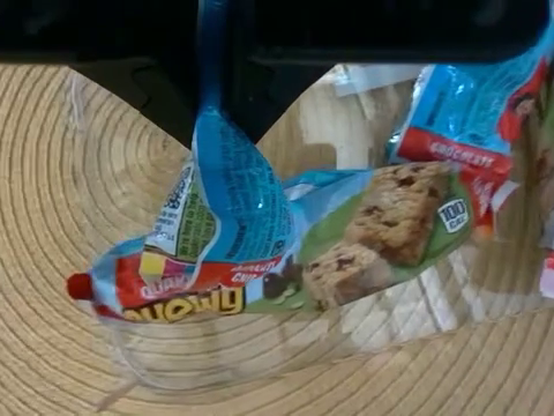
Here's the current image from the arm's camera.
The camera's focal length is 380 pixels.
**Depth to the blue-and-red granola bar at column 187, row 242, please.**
8.6 centimeters from the camera.

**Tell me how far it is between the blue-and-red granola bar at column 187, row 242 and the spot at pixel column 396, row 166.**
Straight line: 6.6 centimeters.

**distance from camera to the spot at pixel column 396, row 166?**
It's 11.4 centimeters away.

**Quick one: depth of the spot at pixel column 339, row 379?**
The spot at pixel column 339, row 379 sits about 12.5 centimeters away.

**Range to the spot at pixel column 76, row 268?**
13.4 centimeters or so.

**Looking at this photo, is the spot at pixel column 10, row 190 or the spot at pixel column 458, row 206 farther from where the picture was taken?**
Probably the spot at pixel column 10, row 190.

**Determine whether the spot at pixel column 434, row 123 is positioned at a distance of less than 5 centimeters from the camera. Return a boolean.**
false

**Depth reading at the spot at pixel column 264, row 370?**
Maybe 12.6 centimeters.

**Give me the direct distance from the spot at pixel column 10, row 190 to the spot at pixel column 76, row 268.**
~4.3 centimeters

